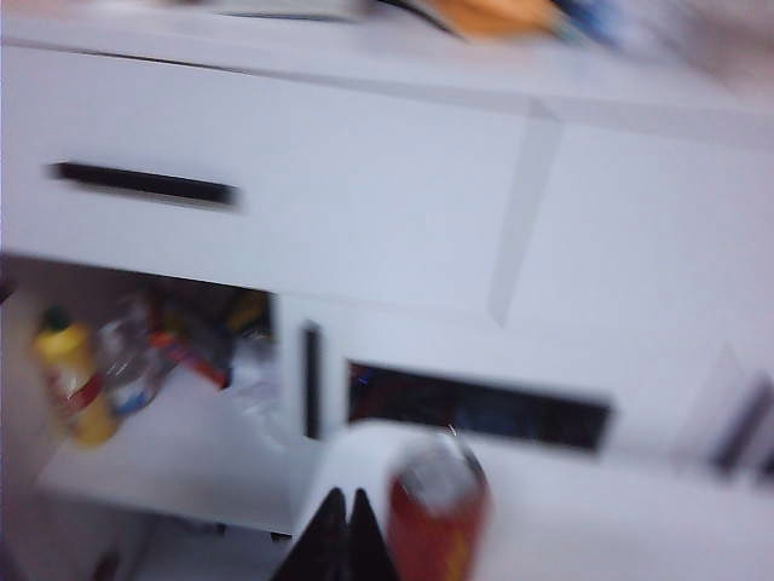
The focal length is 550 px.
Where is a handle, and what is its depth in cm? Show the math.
Location: (138, 182)
Opposite edges: (52, 170), (232, 195)
Apparent size = √((232 − 52)² + (195 − 170)²) = 182 px
Real size ≈ 14.9 cm
Depth = focal length × real size / apparent size = 550 × 14.9 / 182 = 45.0 cm
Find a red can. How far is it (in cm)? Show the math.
Location: (439, 493)
Opposite edges: (391, 508), (486, 508)
Apparent size = 486 − 391 = 95 px
Real size ≈ 5.8 cm
Depth = focal length × real size / apparent size = 550 × 5.8 / 95 = 33.6 cm
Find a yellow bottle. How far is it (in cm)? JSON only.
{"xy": [61, 345], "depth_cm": 71.2}
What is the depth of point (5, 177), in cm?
46.8
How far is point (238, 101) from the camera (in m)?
0.397
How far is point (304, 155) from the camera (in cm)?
41.2
